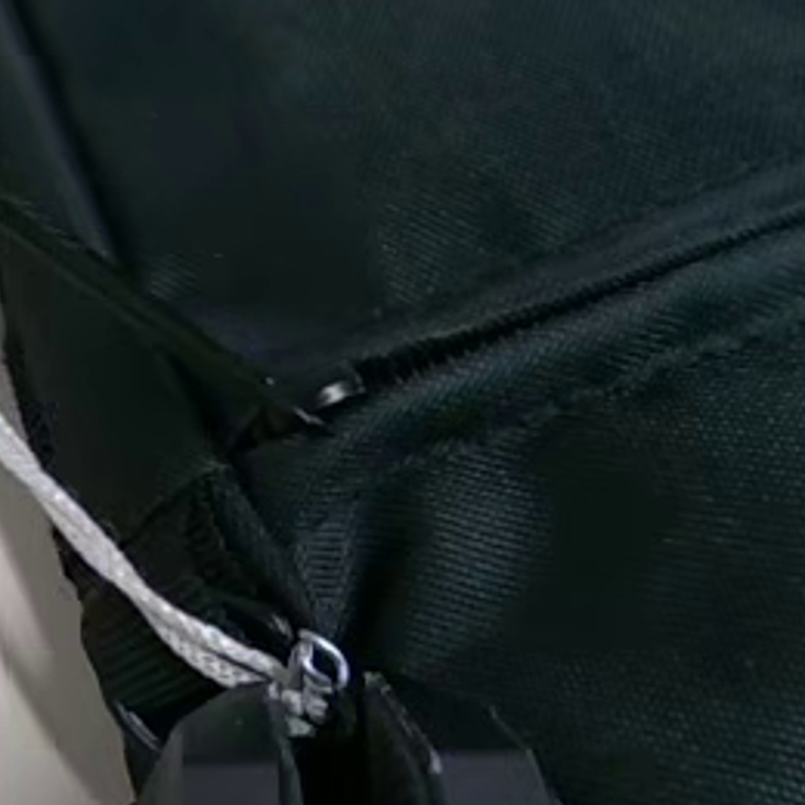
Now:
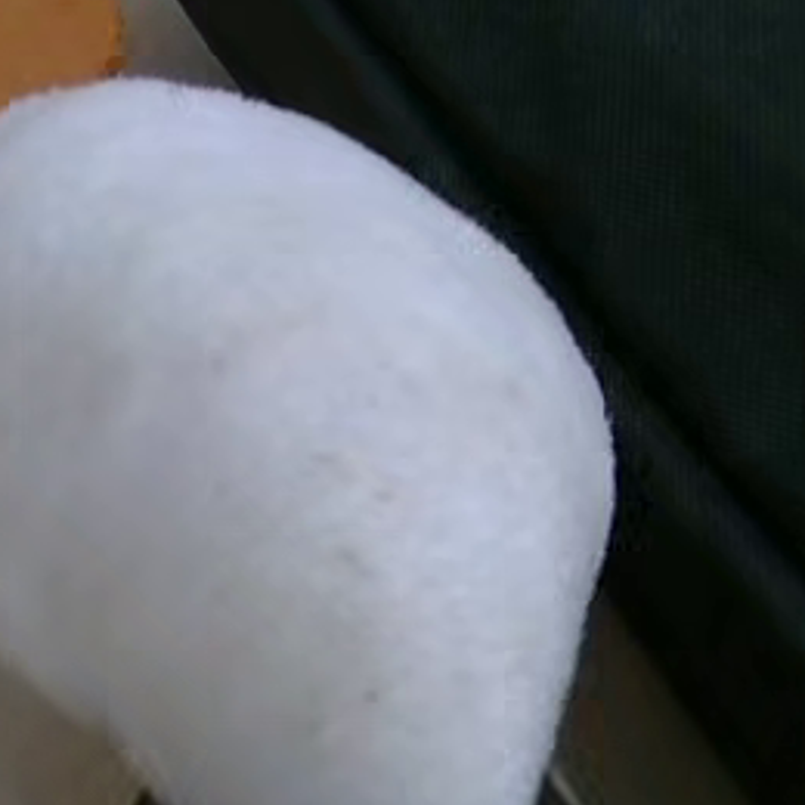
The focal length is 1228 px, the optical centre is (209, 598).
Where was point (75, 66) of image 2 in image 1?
out of view
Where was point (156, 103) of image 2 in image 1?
out of view
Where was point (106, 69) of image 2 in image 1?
out of view
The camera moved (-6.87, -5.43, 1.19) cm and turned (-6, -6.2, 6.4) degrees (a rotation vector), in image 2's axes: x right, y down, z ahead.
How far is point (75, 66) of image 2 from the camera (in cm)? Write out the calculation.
In image 1: out of view, so can't triangulate
Depth by eye: about 9.0 cm
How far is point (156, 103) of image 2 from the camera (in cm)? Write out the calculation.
In image 1: out of view, so can't triangulate
Depth by eye: about 7.2 cm
